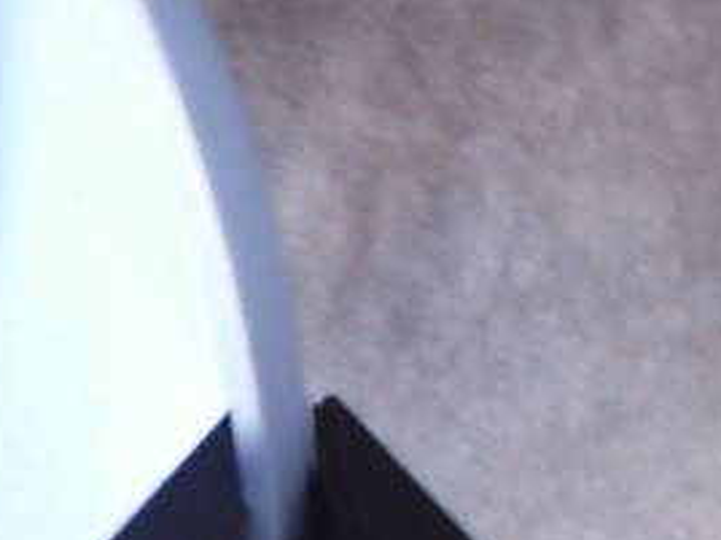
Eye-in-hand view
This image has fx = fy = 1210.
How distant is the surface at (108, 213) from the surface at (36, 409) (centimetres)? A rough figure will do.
4 centimetres
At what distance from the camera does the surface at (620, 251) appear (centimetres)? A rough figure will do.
20 centimetres
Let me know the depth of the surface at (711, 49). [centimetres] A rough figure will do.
19 centimetres
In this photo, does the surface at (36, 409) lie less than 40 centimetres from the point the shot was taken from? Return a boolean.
true
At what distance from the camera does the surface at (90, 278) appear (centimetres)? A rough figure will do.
15 centimetres
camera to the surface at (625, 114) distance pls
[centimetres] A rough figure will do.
20 centimetres
